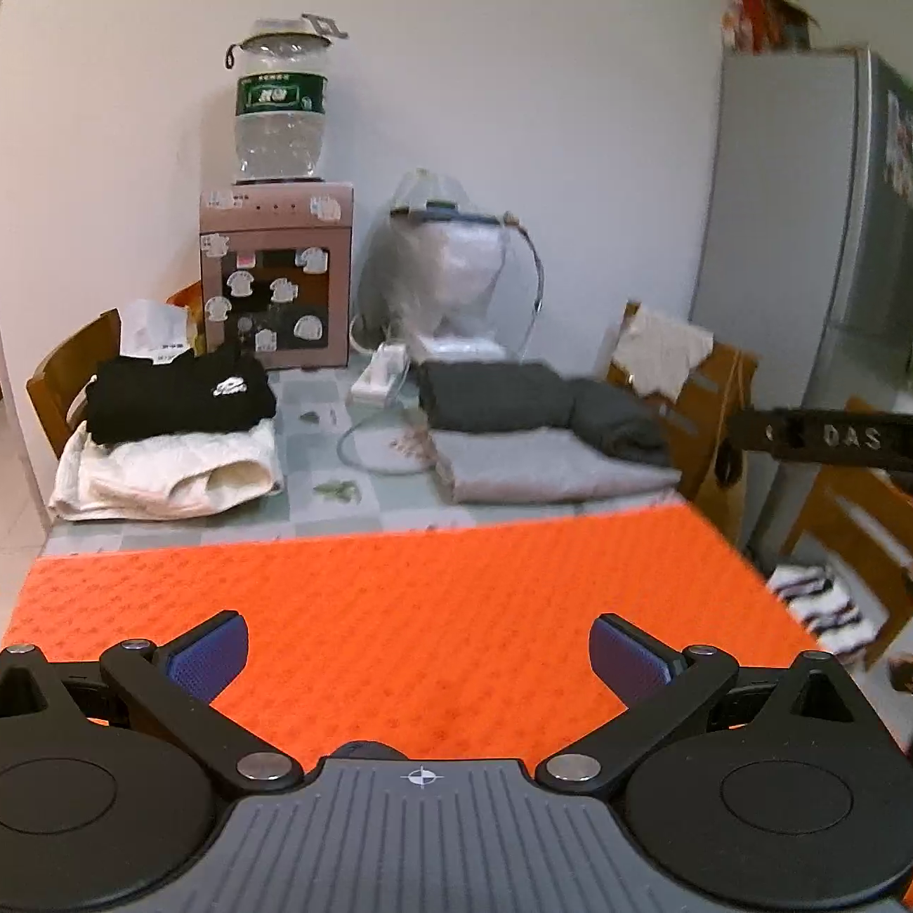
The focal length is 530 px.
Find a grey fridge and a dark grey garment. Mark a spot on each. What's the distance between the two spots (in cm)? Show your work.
Grey fridge: at (824, 204), depth ≈ 80.5 cm
Dark grey garment: at (477, 397), depth ≈ 67.6 cm
Gap in the image plane ≈ 100.3 cm
Depth gap = 80.5 - 67.6 = 12.9 cm
Total distance = sqrt(gap in the image plane^2 + depth gap^2) = sqrt(100.3^2 + 12.9^2) = 101.1 cm
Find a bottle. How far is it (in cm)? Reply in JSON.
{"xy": [278, 125], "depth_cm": 72.7}
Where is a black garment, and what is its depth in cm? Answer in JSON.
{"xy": [219, 391], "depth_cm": 57.8}
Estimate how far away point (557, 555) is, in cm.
52.9
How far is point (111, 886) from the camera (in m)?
0.03
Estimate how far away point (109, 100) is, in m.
0.70
